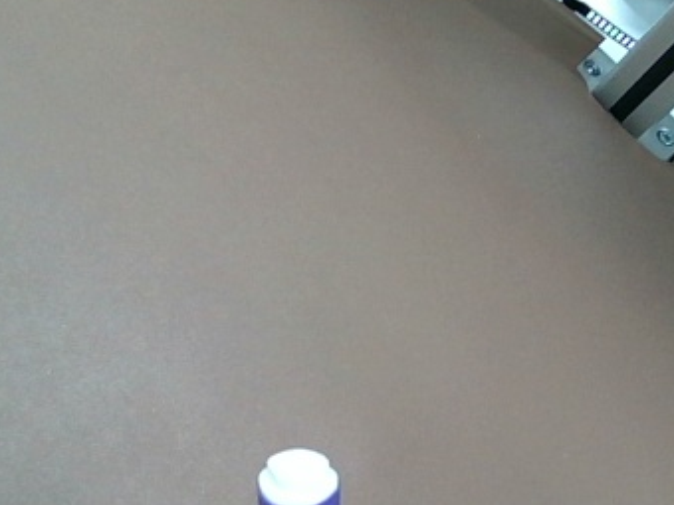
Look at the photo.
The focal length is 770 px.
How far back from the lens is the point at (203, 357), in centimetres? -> 31.5cm.
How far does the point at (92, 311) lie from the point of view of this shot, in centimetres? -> 31.0cm.
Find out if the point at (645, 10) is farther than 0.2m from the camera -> Yes.
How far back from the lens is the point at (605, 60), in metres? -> 0.455m.
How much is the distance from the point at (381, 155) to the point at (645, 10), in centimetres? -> 25.0cm.
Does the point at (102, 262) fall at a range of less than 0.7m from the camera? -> Yes.
